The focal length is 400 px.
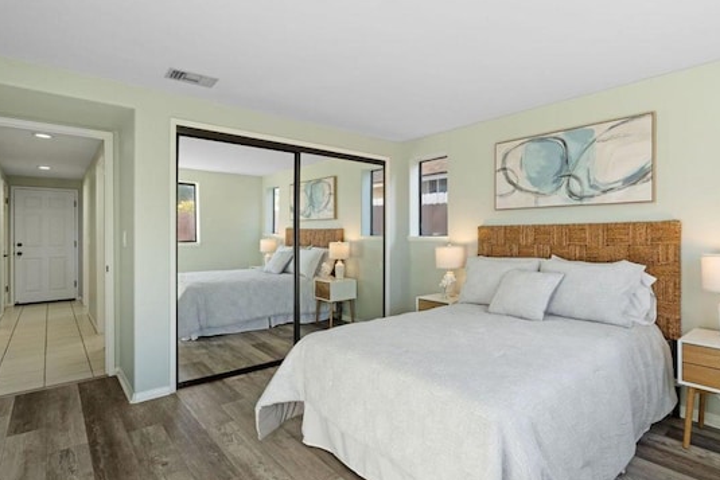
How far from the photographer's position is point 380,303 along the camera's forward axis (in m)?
4.69

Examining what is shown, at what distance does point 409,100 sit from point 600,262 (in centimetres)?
196

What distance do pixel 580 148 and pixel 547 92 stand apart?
52 centimetres

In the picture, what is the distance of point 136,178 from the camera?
10.0 feet

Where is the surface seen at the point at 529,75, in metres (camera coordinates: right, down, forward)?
(1.19, -1.15, 2.74)

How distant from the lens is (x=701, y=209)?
2505 millimetres

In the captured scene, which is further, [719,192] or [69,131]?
[69,131]

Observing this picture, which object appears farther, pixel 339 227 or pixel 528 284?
pixel 339 227

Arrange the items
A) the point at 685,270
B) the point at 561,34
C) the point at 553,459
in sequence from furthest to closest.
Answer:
the point at 685,270, the point at 561,34, the point at 553,459

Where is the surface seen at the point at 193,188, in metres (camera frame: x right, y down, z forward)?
(-1.39, -0.43, 3.43)

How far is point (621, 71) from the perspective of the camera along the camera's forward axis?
263 cm

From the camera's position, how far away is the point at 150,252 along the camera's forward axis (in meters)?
3.13

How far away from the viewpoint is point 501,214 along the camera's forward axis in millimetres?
3705

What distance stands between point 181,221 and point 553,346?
285 centimetres

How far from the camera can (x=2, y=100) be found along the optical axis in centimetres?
284

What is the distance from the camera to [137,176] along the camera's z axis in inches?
121

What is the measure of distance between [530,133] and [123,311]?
12.6 feet

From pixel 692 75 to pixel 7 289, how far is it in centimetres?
923

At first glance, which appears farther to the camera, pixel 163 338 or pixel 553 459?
pixel 163 338

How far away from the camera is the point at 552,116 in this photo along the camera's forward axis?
3.29 meters

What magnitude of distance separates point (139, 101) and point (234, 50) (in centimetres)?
107

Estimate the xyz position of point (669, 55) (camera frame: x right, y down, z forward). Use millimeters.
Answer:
(1916, -1141, 2375)

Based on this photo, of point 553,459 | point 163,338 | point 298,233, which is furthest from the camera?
point 298,233
